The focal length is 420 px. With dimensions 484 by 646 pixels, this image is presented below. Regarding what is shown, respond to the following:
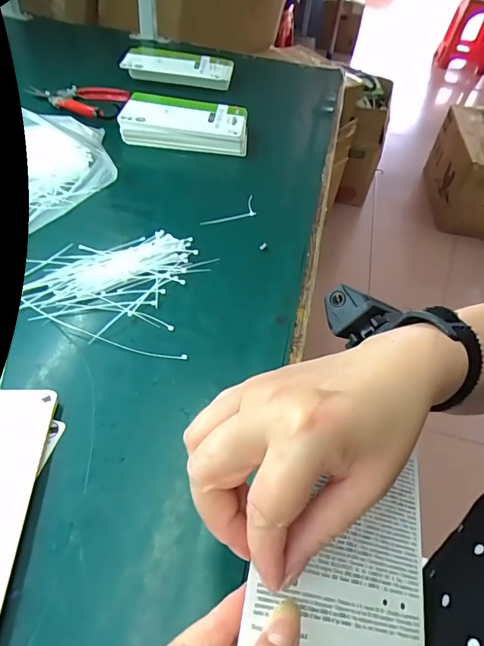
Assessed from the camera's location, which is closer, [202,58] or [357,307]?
[357,307]

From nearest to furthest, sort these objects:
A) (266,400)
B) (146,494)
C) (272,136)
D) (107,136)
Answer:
(266,400), (146,494), (107,136), (272,136)

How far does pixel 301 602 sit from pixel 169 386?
0.666ft

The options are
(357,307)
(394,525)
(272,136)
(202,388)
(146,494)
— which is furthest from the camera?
(272,136)

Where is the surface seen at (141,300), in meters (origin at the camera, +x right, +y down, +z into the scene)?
(-0.101, -0.023, 0.425)

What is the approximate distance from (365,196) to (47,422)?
1.917 m

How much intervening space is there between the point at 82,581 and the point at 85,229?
363 mm

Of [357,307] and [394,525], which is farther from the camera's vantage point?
[357,307]

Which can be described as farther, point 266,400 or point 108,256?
point 108,256

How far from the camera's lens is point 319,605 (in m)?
0.203

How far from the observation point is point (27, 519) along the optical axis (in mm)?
288

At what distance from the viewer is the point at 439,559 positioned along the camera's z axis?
0.237 meters

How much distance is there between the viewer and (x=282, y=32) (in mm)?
2424

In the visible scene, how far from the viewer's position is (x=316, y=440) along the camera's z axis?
17.2cm

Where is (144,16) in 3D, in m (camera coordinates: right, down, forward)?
(-0.207, -0.652, 0.905)

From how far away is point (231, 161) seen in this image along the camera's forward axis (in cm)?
63.7

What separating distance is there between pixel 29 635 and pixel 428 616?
0.737ft

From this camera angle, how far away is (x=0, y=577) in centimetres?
25.9

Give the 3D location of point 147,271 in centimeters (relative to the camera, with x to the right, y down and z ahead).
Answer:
(-9.9, -5.4, 44.3)

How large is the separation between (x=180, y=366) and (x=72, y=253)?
0.632ft

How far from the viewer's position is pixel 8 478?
29.9cm

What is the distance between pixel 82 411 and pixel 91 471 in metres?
0.053

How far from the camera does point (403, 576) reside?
225 mm
